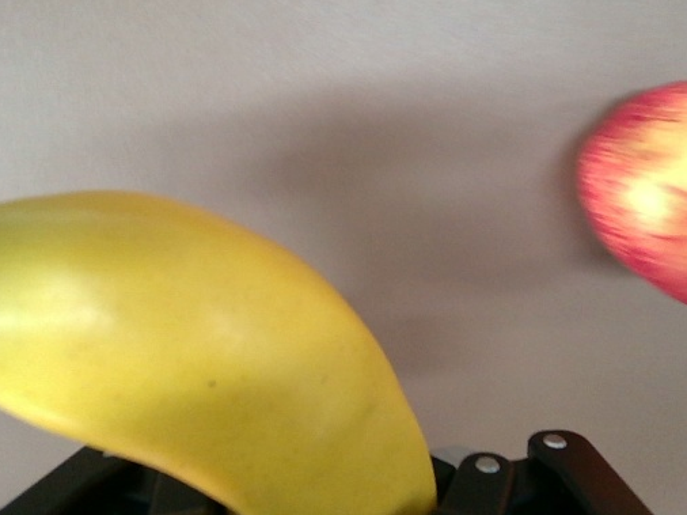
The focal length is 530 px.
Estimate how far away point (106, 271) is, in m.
0.070
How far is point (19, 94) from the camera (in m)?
0.206
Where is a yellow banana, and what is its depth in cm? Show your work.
Pixel: (133, 324)
Edge pixels: (136, 459), (243, 229)
Apparent span = √((243 - 136)² + (459 - 229)²) = 254 px
Real span ≈ 3.6 cm
Distance from the camera = focal length × real span / apparent span = 530 × 3.6 / 254 = 7.5 cm
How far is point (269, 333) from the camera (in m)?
0.075
